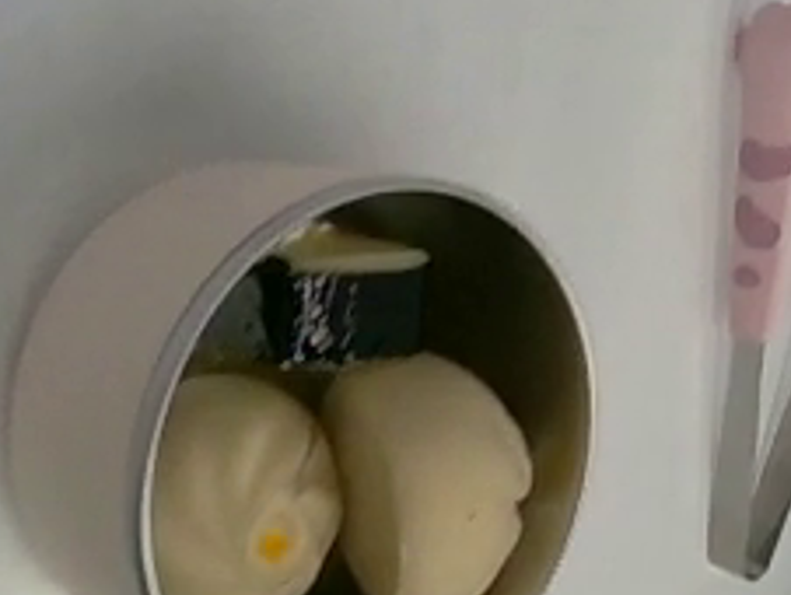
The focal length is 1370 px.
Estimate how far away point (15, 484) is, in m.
0.287
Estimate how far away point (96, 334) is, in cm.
25.6
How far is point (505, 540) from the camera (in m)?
0.297
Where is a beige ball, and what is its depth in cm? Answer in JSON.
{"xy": [432, 453], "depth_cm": 28.2}
